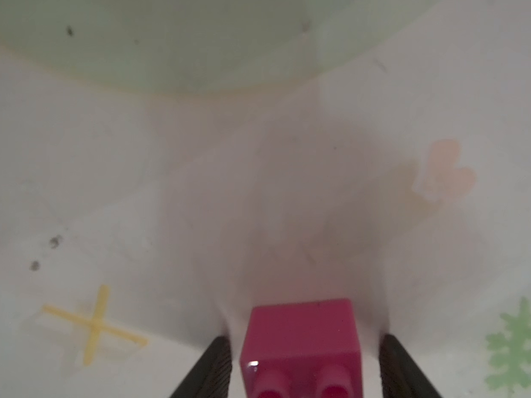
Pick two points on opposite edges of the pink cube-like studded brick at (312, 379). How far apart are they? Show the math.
Real size ≈ 3.0 cm
Edges: (245, 385), (361, 375)
Apparent size = √((361 − 245)² + (385 − 375)²) = 116 px
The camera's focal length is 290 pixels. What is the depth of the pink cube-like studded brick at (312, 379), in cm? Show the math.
Depth = focal length × real size ÷ apparent size = 290 × 3.0 ÷ 116 = 7.5 cm
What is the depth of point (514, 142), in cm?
7.8
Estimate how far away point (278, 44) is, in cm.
7.1
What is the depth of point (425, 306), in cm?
9.4
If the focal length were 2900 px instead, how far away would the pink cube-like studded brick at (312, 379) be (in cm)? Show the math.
Depth = focal length × real size ÷ apparent size = 2900 × 3.0 ÷ 116 = 75.0 cm
